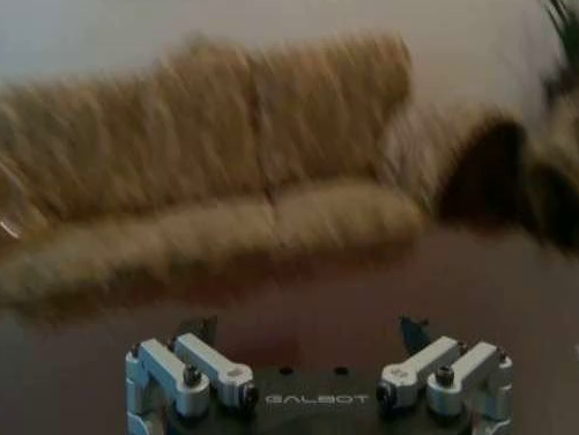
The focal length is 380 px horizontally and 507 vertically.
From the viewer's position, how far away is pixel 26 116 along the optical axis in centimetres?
160.9

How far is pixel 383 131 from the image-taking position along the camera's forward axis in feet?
5.641

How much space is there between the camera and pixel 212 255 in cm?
113.6

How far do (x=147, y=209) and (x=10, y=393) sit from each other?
1206 millimetres

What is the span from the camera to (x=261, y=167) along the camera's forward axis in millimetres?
1694

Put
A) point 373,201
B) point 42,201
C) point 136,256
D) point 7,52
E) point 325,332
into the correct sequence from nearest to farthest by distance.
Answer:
1. point 325,332
2. point 136,256
3. point 373,201
4. point 42,201
5. point 7,52

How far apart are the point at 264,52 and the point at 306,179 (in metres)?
0.486

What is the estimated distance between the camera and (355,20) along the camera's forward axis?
6.470 ft

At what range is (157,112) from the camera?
5.492 feet

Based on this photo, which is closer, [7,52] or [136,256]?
[136,256]

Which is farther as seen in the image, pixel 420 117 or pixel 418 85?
pixel 418 85

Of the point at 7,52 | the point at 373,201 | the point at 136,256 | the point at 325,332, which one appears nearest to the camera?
the point at 325,332

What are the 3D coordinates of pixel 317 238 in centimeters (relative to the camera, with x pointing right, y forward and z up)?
(8.5, 115.6, -4.8)

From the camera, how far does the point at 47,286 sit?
110.9 centimetres

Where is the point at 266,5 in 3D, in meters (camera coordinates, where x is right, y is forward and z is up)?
(-0.121, 1.920, 0.829)

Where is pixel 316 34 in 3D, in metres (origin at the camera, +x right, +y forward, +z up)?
(0.140, 1.959, 0.728)

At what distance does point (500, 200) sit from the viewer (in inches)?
48.98

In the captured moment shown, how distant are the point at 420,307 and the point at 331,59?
1.328 meters

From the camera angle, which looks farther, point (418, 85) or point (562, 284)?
point (418, 85)

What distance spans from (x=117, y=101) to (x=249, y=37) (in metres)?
0.701

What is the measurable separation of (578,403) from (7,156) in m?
1.950

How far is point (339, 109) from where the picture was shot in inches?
66.63

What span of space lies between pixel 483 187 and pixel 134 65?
1662mm
